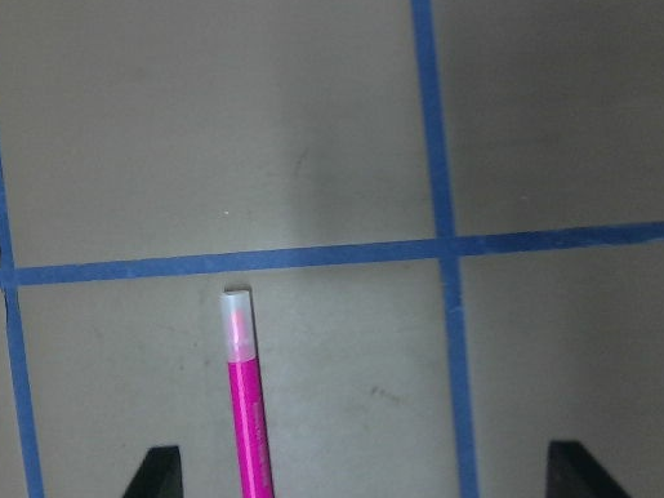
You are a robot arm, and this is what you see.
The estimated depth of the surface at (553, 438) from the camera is 315 millimetres.
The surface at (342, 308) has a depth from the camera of 317 millimetres.
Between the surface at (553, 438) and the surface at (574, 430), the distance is 11 millimetres.
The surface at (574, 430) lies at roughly 313 millimetres from the camera.
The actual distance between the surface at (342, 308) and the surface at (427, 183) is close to 79 millimetres.
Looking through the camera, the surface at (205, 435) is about 330 millimetres away.
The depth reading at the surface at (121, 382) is 331 millimetres.
